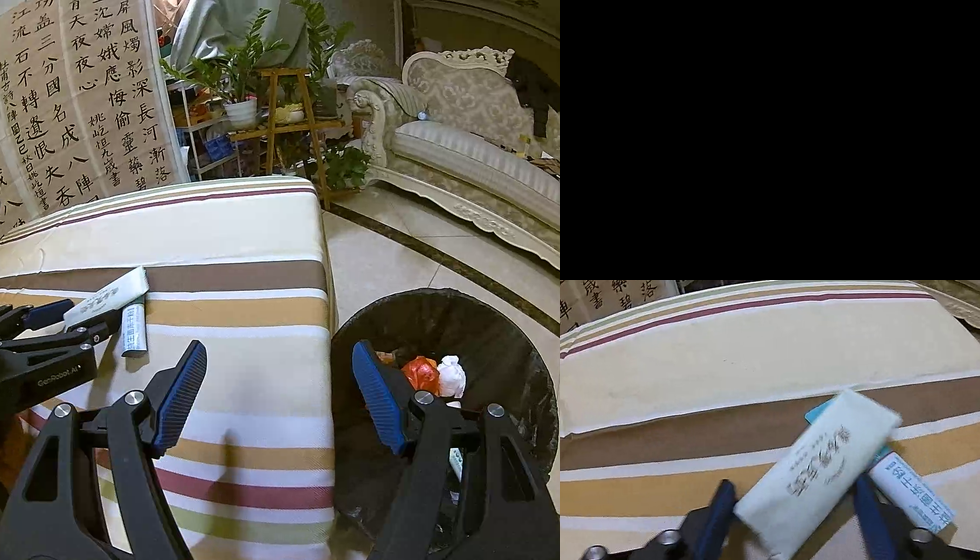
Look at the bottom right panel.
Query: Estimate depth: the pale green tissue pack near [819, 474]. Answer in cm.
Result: It's about 11 cm away.
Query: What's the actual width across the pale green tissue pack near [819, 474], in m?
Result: Best guess: 0.03 m.
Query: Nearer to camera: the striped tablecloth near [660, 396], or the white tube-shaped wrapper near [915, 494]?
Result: Closer: the white tube-shaped wrapper
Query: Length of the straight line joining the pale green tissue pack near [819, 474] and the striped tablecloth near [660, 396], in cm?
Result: Somewhere around 12 cm.
